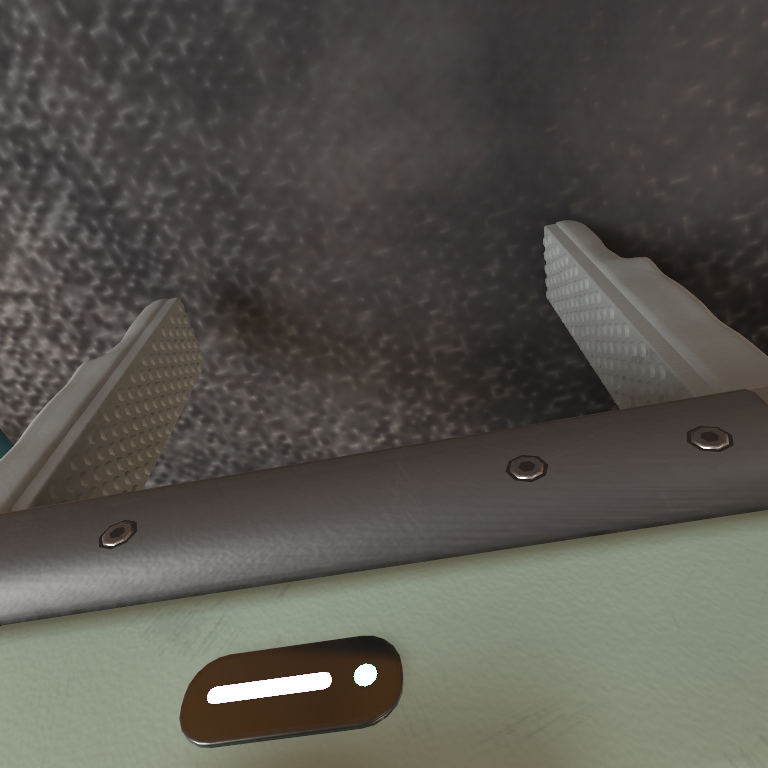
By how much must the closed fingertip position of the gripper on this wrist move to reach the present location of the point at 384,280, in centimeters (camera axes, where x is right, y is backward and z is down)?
(0.6, -0.6, -0.6)

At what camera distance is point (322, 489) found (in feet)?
0.240

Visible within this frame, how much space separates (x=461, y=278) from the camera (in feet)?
0.611

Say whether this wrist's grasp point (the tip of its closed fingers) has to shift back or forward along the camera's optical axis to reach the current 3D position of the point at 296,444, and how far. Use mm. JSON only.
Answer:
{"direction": "forward", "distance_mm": 46}

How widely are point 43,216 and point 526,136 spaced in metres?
0.152

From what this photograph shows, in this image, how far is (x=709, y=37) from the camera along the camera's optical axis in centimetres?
14.6

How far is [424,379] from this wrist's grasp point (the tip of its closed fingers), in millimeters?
40

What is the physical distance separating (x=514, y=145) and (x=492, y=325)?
2.18 inches

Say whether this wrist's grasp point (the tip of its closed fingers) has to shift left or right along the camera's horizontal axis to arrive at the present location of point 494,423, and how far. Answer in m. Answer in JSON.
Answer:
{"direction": "right", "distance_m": 0.046}

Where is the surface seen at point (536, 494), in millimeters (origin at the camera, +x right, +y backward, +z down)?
(17, -65, 12)

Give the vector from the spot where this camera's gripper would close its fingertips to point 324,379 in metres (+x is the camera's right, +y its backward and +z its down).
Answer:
(-0.015, -0.028, 0.025)

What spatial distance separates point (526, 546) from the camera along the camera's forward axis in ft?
0.197

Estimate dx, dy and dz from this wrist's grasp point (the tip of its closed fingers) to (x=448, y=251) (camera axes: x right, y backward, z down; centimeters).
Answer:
(2.6, 0.2, -1.4)

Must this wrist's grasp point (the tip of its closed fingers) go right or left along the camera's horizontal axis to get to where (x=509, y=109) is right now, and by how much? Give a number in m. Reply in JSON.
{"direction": "right", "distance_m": 0.040}

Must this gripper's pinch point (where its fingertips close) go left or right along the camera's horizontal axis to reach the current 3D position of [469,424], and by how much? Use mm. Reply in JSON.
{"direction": "right", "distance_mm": 37}

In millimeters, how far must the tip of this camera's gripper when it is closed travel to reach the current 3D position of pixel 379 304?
11

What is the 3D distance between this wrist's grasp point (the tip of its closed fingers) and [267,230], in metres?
0.037

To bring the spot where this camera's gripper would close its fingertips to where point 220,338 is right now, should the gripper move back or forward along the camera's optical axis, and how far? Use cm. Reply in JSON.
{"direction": "forward", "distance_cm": 2.4}

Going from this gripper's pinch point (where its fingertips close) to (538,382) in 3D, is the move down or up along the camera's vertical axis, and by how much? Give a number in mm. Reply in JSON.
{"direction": "down", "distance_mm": 26}

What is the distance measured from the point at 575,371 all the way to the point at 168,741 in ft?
0.573
